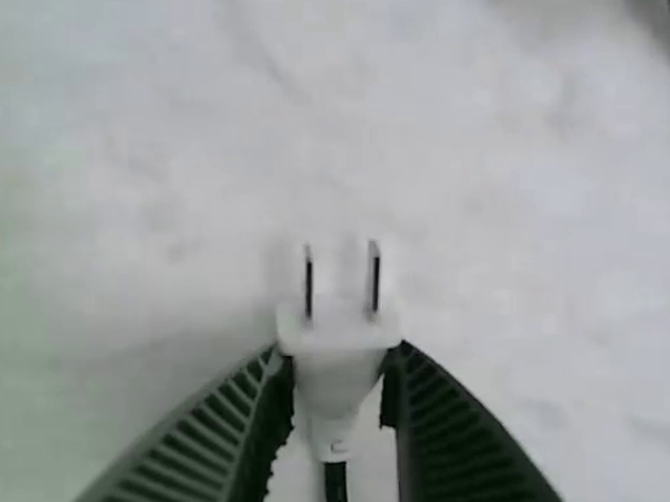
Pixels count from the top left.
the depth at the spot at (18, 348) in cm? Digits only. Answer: 12.9
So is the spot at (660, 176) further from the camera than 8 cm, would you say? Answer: Yes.
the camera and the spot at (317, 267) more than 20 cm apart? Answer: No.
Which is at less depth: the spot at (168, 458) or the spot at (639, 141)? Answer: spot at (168, 458)
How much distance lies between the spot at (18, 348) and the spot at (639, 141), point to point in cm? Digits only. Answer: 13.5
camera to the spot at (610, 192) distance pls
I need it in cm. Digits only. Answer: 11.8
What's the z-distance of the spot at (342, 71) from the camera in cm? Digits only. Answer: 10.5
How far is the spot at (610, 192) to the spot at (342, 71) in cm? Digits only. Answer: 5.8
